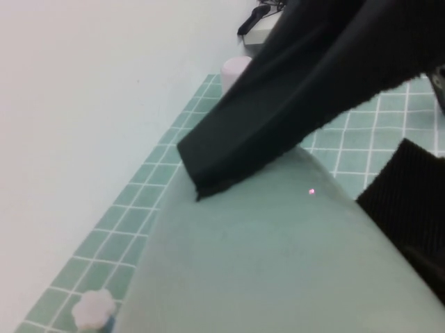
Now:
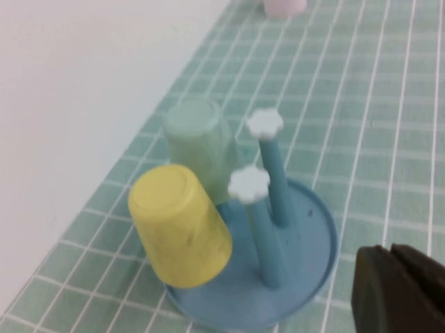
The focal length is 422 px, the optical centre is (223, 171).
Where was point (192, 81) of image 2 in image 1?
[138, 187]
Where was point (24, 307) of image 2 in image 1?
out of view
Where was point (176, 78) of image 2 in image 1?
[122, 183]
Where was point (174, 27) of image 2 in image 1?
[118, 132]
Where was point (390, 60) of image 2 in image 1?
[348, 174]
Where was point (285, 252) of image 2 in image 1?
out of view
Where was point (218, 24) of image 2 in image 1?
[175, 117]
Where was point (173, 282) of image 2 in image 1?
out of view
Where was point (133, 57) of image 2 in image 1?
[63, 175]
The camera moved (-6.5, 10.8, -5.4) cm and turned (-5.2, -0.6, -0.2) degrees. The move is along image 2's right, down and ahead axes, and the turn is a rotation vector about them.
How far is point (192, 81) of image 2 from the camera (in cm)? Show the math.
Match in image 1: (138, 187)
Lens distortion: small
With the camera's turn undone = (138, 187) rotated by (5.2, 0.6, 0.2) degrees = (143, 148)
Disparity in y = 148 - 81 = 67 px
Pixels from centre = 148 - 171 = -23 px
Depth = (focal length · move down - pixels from centre · move ahead) / disparity = (422 · 10.8 - (-23) · (-5.4)) / 67 = (4557.6 - 124.2) / 67 = 4433.4 / 67 = 66.2 cm
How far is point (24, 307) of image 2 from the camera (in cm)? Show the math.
Match in image 1: out of view, so can't triangulate
Depth ≈ 44.1 cm
